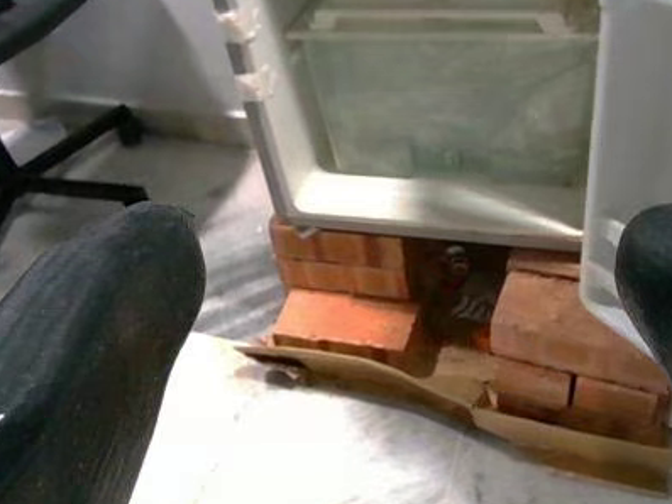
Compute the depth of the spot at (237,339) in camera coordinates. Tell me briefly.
Seen from the camera, the spot at (237,339) lies at a depth of 44.4 inches.

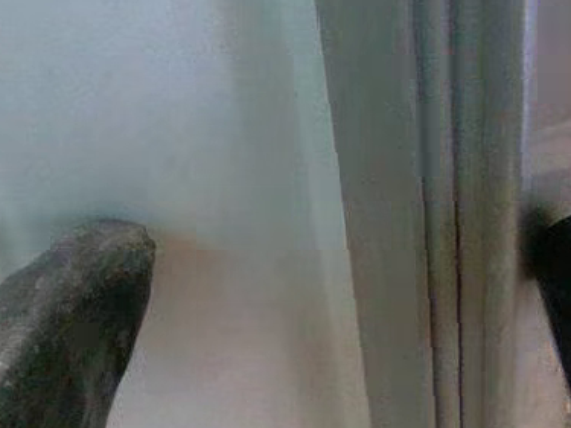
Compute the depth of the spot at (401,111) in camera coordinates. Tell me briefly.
Seen from the camera, the spot at (401,111) lies at a depth of 3.3 inches.

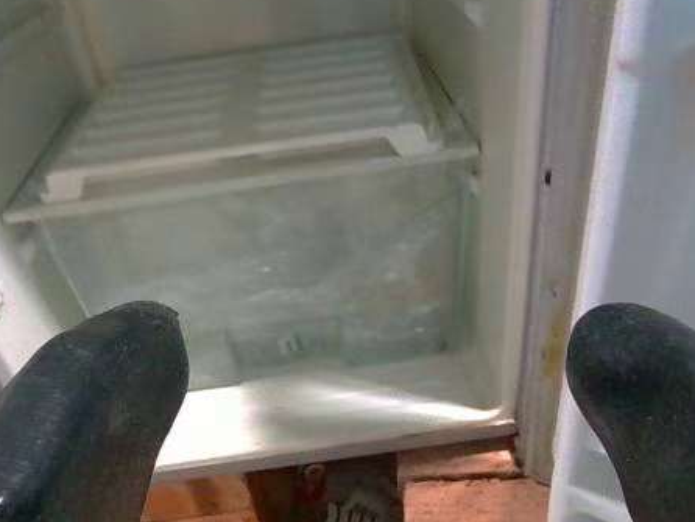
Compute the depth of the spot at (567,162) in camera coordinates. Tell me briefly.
Seen from the camera, the spot at (567,162) lies at a depth of 14.4 inches.

